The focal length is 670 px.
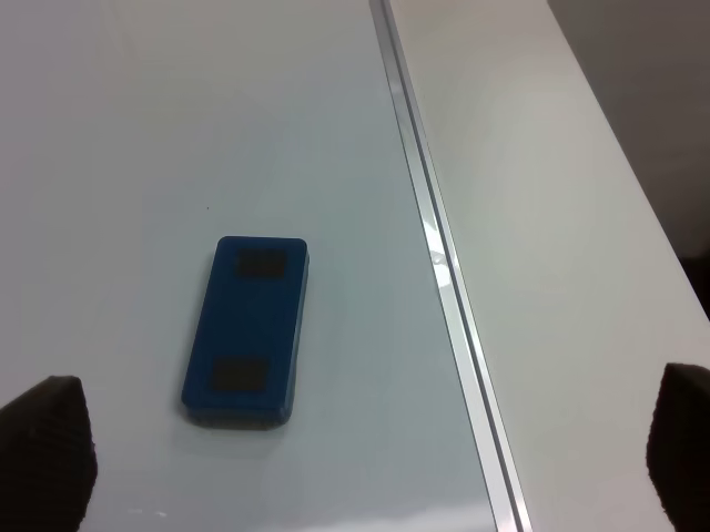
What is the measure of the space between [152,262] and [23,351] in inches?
3.44

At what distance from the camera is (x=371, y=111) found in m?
0.492

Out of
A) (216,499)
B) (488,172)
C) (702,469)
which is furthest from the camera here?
(488,172)

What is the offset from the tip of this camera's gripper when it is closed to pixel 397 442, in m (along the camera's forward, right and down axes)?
(0.230, 0.019, 0.059)

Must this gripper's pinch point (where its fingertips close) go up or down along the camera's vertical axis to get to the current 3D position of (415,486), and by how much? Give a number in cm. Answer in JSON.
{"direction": "down", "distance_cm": 7.7}

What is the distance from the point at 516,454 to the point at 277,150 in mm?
258

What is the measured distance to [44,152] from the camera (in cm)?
47.1

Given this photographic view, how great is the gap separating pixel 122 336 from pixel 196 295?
4.8cm

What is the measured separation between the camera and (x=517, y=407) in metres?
0.362

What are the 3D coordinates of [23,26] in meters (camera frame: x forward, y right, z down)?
(0.552, -0.269, -0.200)

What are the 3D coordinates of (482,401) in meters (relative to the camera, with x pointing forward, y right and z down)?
(0.364, 0.070, 0.071)

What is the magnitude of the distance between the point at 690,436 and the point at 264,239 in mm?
310

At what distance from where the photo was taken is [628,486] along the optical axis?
0.335 m

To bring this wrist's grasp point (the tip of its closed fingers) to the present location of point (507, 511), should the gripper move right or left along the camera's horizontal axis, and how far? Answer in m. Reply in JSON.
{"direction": "right", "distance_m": 0.071}

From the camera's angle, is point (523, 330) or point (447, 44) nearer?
point (523, 330)

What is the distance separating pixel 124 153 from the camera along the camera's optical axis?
469 mm

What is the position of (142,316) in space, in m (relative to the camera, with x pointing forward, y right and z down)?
(0.397, -0.124, 0.027)

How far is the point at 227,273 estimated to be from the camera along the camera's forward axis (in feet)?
1.244

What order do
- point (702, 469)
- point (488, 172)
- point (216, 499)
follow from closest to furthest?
1. point (702, 469)
2. point (216, 499)
3. point (488, 172)

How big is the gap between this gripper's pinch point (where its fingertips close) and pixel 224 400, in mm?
229

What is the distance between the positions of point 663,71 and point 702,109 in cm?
9.3

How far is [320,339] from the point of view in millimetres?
387

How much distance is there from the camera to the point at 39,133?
482 millimetres

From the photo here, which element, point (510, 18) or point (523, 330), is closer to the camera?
point (523, 330)

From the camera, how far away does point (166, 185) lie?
45.1 centimetres

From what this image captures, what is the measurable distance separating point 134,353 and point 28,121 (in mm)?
217

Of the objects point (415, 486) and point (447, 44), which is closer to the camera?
point (415, 486)
